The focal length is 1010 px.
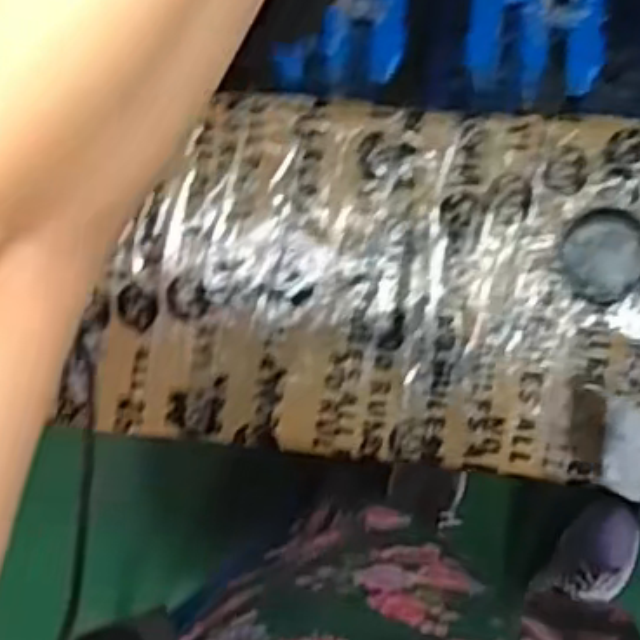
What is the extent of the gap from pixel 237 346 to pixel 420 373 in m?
0.128

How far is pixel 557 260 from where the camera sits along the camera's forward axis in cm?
65.5

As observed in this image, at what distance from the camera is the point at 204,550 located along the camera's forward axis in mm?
1386

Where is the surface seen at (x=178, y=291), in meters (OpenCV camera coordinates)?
(-0.099, -0.020, 0.715)

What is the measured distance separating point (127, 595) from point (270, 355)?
0.806 meters

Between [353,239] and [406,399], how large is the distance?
0.376 feet

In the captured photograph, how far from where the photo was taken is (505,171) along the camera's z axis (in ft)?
2.194

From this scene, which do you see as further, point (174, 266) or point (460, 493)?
point (460, 493)

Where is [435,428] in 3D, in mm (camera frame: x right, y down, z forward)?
(77, 73, 675)

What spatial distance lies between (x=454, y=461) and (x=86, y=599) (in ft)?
2.822

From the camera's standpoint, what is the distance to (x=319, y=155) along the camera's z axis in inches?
27.49

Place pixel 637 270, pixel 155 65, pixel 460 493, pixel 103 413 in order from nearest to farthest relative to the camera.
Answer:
pixel 155 65 → pixel 637 270 → pixel 103 413 → pixel 460 493

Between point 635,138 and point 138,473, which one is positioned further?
point 138,473

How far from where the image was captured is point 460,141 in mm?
677

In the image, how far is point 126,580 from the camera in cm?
138.9

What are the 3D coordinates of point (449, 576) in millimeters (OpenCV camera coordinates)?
(83, 164, 642)

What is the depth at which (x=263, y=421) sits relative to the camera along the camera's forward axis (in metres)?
0.697

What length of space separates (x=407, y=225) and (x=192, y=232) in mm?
152

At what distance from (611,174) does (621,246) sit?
1.88 inches

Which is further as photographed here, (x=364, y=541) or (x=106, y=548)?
(x=106, y=548)

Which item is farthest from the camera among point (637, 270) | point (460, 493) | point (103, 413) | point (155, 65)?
point (460, 493)

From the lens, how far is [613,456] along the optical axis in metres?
0.423

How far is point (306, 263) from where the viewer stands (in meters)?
0.698
